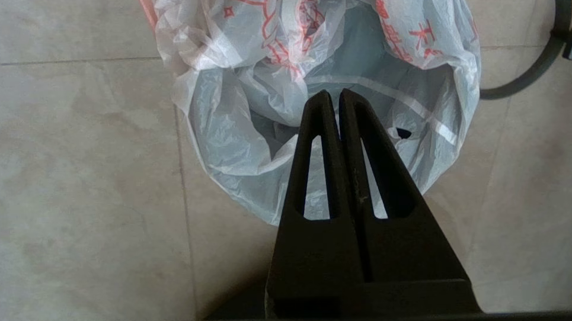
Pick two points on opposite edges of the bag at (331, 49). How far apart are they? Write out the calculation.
Actual span ≈ 23.6 cm
Edges: (174, 84), (472, 19)
Span in the image = √((472 - 174)² + (84 - 19)²) = 305 px
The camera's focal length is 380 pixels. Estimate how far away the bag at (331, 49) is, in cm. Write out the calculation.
Distance = focal length × actual span / span in the image = 380 × 23.6 / 305 = 29.4 cm
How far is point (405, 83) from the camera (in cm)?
41.0
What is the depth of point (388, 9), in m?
0.288
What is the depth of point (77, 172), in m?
0.561
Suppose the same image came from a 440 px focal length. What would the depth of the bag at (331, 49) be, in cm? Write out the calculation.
Distance = focal length × actual span / span in the image = 440 × 23.6 / 305 = 34.0 cm
